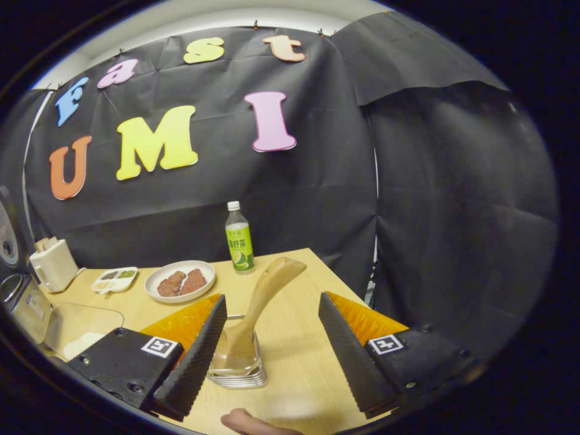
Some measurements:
depth to pixel (x=285, y=232) - 75.0 cm
the green bottle @ (x=238, y=237) depth - 45.8 cm
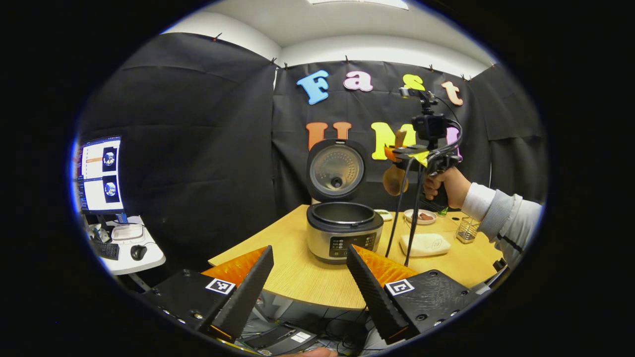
depth to the white lidded box @ (x=424, y=244) - 40.7 cm
pixel (x=392, y=72) depth - 85.6 cm
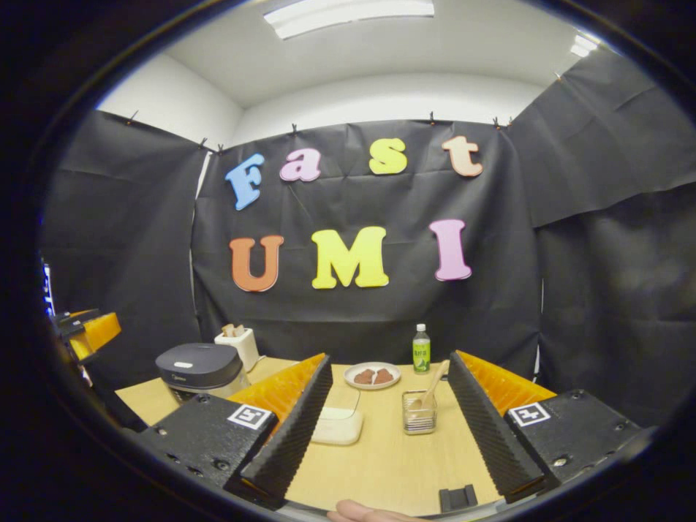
depth to the chopstick holder @ (x=419, y=421) - 36.6 cm
the pale rice container @ (x=338, y=425) depth - 40.3 cm
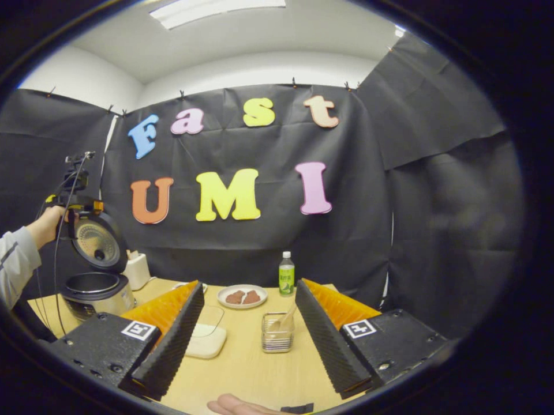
depth to the holder @ (x=277, y=337) - 31.8 cm
pixel (x=108, y=274) depth - 36.9 cm
